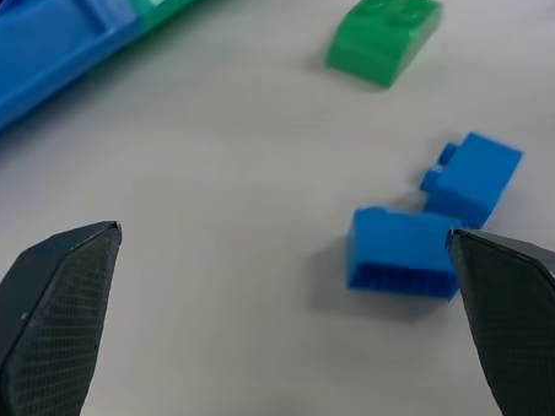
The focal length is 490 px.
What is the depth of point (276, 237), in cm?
15.7
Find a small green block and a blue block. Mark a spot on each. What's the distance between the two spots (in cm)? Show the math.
Small green block: pixel (387, 28), depth ≈ 20.6 cm
Blue block: pixel (397, 253), depth ≈ 13.6 cm
Gap in the image plane ≈ 9.2 cm
Depth gap = 20.6 − 13.6 = 7.0 cm
Distance = √(gap in the image plane² + depth gap²) = √(9.2² + 7.0²) = 11.6 cm
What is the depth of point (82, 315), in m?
0.080
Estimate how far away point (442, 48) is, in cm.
22.6
